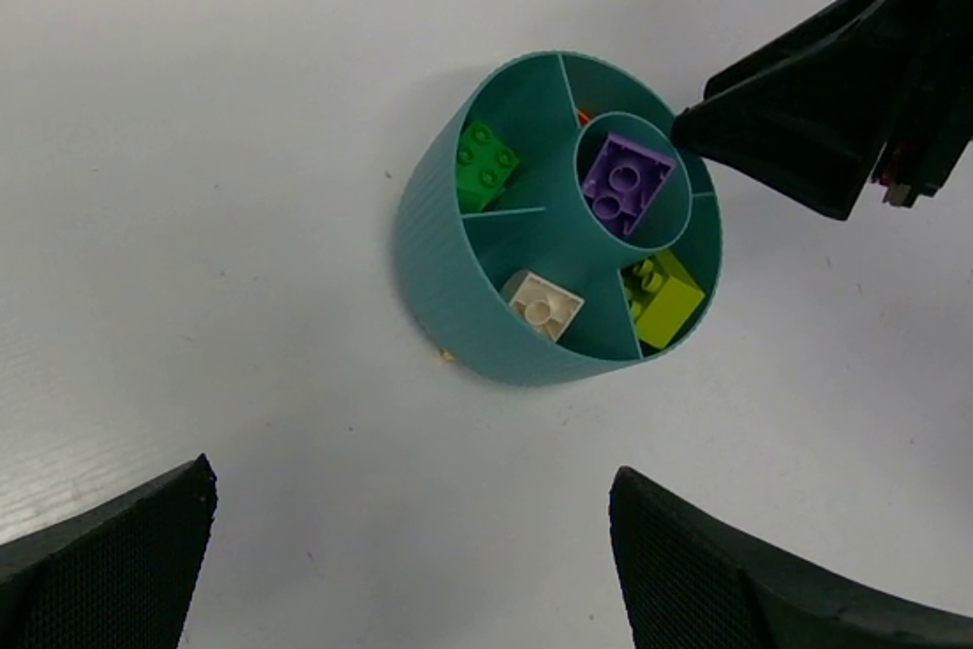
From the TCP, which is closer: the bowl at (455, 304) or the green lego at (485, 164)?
The bowl
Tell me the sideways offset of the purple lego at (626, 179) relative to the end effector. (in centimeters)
Right 8.8 cm
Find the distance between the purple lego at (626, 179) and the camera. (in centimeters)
Approx. 30.2 cm
